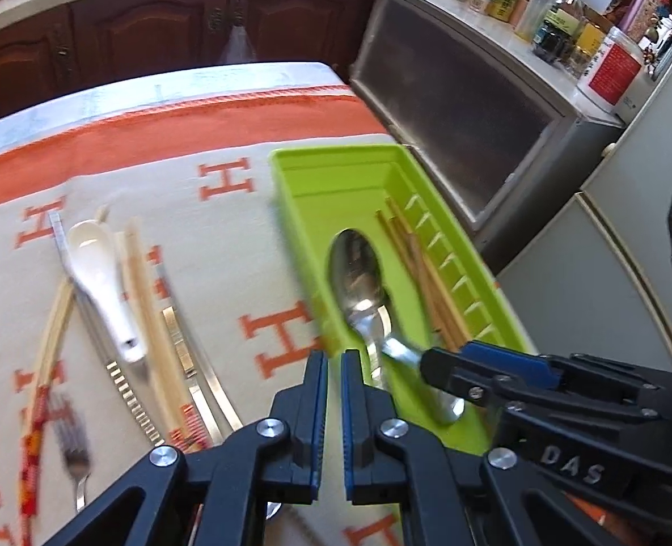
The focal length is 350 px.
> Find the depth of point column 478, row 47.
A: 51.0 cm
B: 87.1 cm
A: 51.0 cm
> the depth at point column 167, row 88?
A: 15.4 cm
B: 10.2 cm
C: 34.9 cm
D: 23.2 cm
C: 34.9 cm
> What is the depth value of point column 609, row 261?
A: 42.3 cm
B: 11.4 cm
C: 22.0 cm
A: 42.3 cm
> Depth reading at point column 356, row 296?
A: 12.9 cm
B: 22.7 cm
B: 22.7 cm
